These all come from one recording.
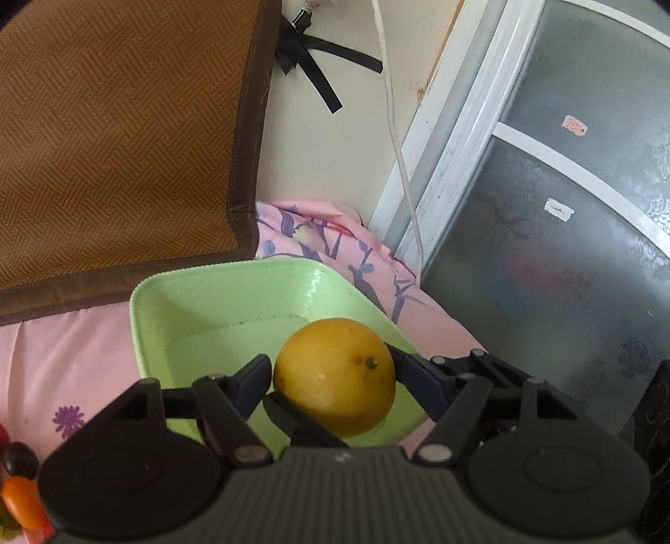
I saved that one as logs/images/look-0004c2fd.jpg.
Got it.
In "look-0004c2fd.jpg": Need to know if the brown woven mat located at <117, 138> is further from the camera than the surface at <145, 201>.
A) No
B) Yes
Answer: A)
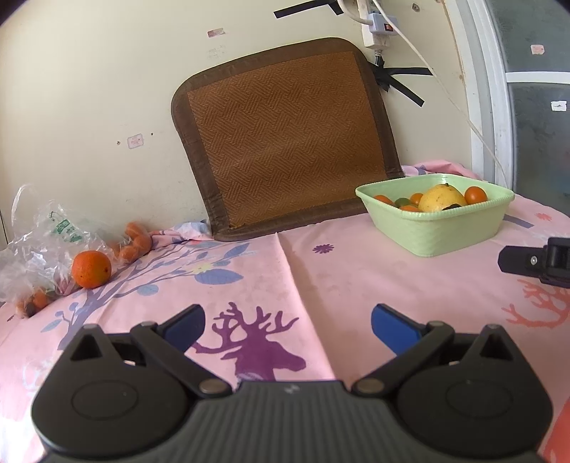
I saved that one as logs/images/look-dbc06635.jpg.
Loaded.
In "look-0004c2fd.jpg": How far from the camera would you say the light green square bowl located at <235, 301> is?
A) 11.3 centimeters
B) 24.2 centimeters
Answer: B)
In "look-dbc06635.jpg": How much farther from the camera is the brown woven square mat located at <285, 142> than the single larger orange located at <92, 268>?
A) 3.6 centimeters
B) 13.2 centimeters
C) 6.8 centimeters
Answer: B)
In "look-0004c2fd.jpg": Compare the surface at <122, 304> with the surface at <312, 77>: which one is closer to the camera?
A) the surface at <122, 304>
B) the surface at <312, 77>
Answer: A)
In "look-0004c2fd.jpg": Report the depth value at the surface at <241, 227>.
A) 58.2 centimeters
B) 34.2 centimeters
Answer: B)
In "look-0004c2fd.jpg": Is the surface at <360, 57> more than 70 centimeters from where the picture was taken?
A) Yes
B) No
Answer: B)
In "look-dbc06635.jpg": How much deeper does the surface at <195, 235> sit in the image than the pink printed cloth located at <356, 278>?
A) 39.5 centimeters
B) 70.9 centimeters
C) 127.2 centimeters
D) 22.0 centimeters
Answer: D)
